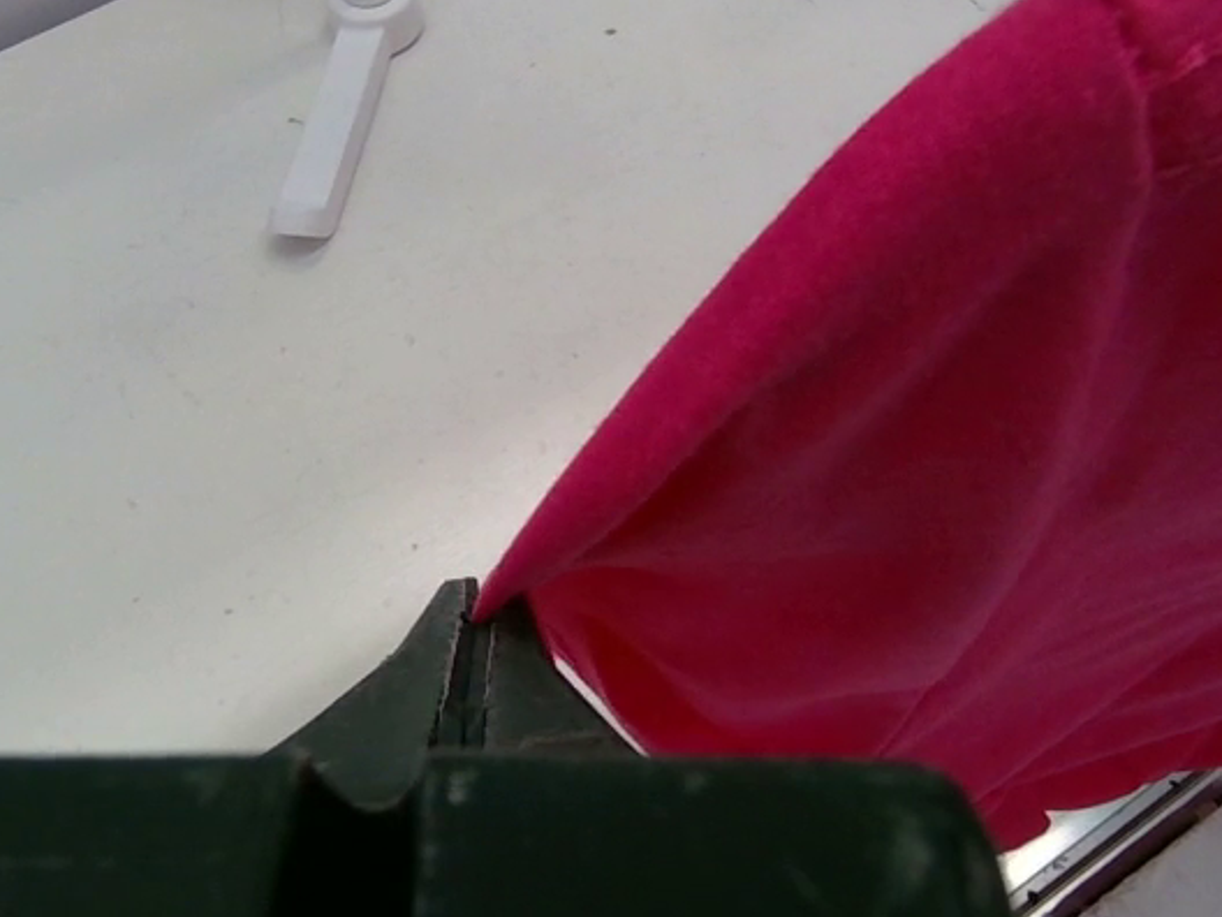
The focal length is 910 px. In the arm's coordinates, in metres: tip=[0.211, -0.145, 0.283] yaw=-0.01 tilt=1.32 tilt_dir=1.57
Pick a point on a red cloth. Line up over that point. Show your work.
Red cloth: at (931, 503)
Where the gripper would land: (530, 801)
Offset right in the picture ≈ 0.064 m
Offset up in the picture ≈ 0.006 m
Picture right, in the arm's axes = (cos(yaw), sin(yaw)) = (cos(-0.01), sin(-0.01)) = (1.000, -0.010)
Picture up, in the arm's axes = (-sin(yaw), cos(yaw)) = (0.010, 1.000)
Move = offset right × picture right + offset up × picture up = 0.064 × (1.000, -0.010) + 0.006 × (0.010, 1.000) = (0.064, 0.005) m
New position = tip + move = (0.211, -0.145) + (0.064, 0.005) = (0.275, -0.140) m
Distance to move = √(0.064² + 0.005²) = 0.064 m
Already lined up (within 0.02 m)? 0.064 ≥ 0.02, so no
